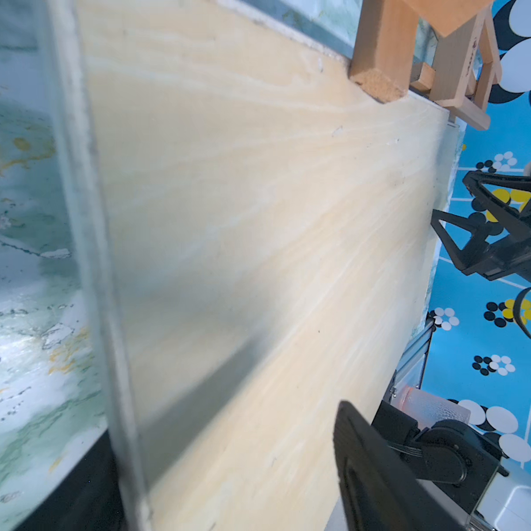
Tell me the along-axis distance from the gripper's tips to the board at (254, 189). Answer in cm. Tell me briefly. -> About 2.6cm, forward only.
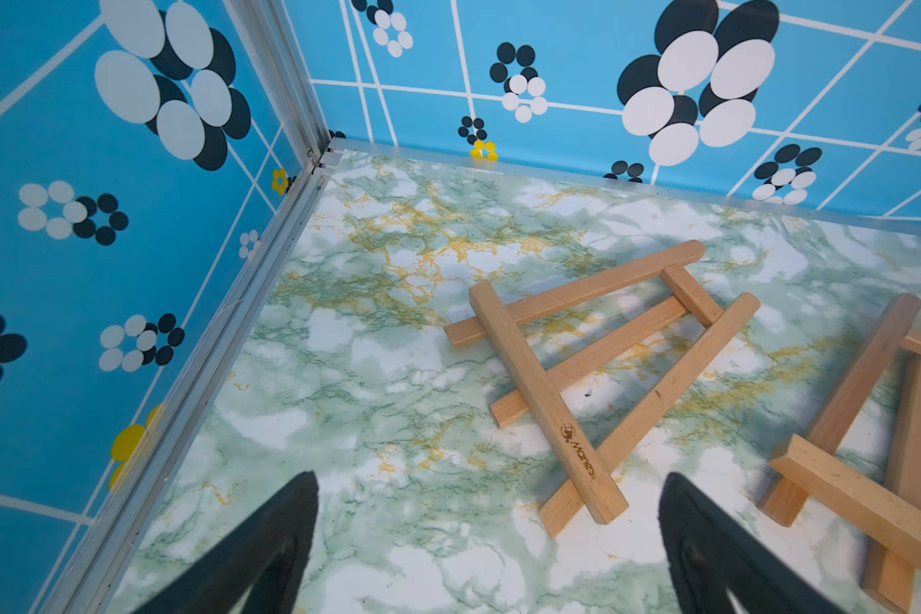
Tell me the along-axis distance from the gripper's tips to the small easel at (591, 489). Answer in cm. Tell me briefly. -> About 9.5cm, forward only.
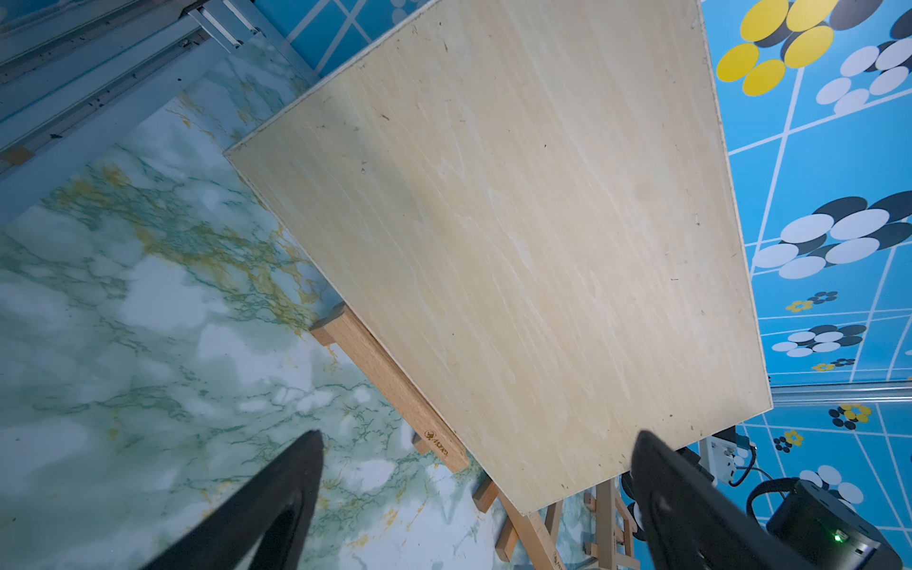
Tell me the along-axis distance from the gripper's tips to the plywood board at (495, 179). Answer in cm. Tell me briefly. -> About 15.6cm, forward only.
